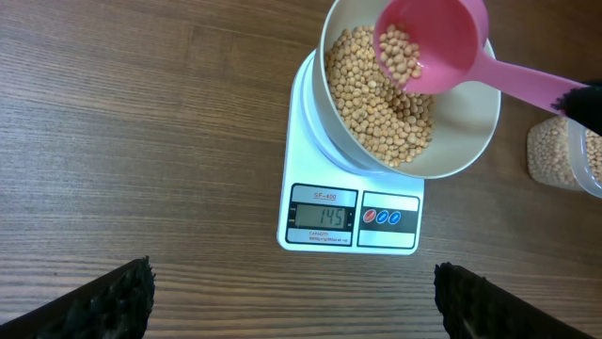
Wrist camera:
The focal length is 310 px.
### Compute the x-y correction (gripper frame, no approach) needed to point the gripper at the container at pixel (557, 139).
29.9 centimetres to the right, 5.2 centimetres down

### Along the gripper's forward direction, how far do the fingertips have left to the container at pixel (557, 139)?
26.4 centimetres

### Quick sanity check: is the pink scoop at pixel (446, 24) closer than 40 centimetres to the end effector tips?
Yes

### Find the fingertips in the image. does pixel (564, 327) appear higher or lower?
Lower

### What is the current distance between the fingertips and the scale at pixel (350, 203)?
20.6 centimetres

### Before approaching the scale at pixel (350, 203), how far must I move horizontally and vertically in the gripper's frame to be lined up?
4.6 centimetres to the right, 8.8 centimetres down

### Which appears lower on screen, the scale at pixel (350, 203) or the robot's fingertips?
The robot's fingertips

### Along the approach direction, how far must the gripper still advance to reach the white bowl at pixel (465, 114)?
20.6 centimetres

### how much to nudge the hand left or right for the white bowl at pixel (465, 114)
15.2 centimetres to the right

